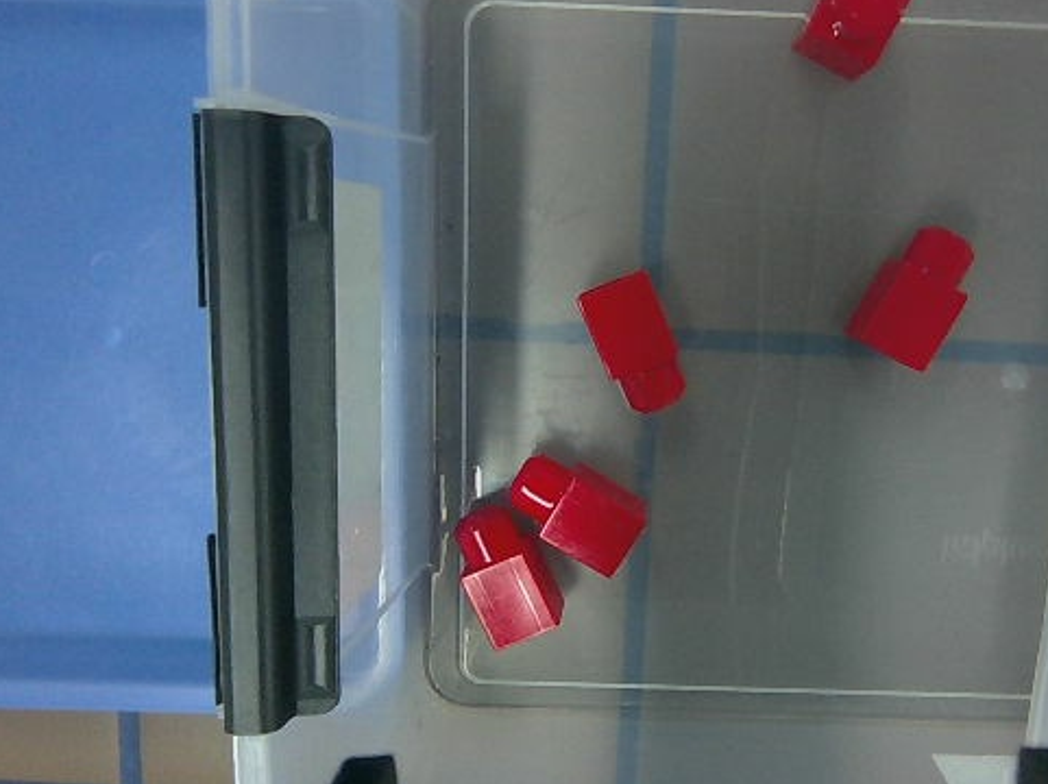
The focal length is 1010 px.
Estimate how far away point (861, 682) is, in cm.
45.7
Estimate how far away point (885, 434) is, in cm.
44.5
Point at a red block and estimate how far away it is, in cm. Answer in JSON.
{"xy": [589, 515], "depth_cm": 42.1}
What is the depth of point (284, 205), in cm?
23.7
